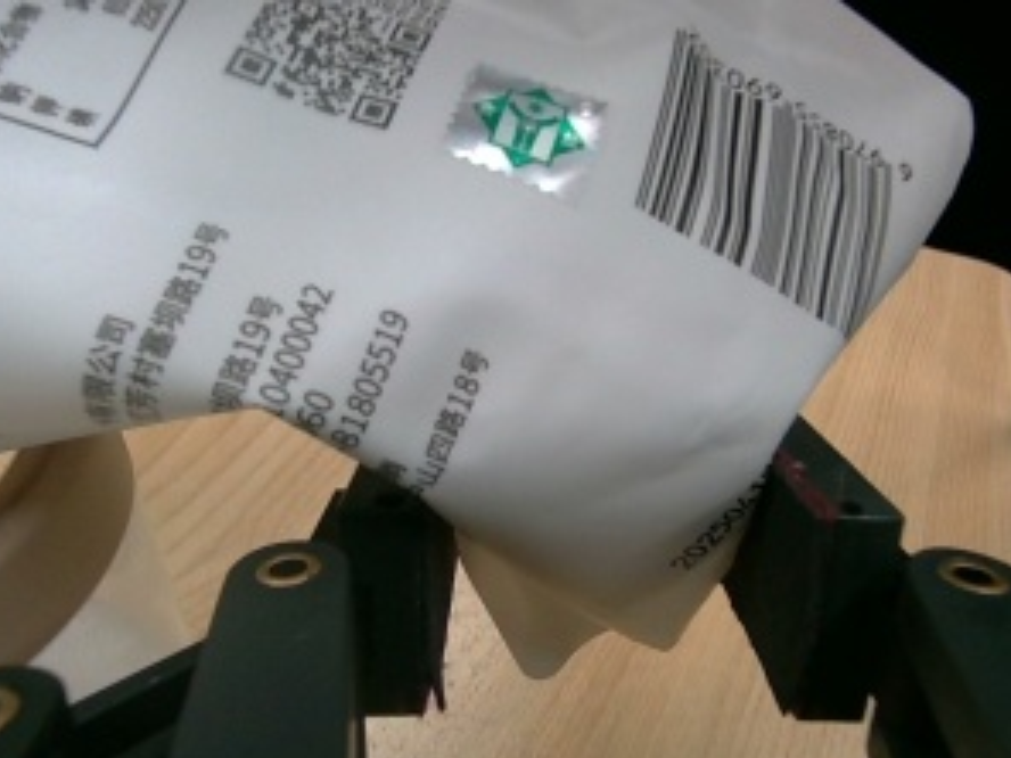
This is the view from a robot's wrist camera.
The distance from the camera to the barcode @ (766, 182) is 8.0 cm.
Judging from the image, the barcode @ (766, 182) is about 2.8 cm long.
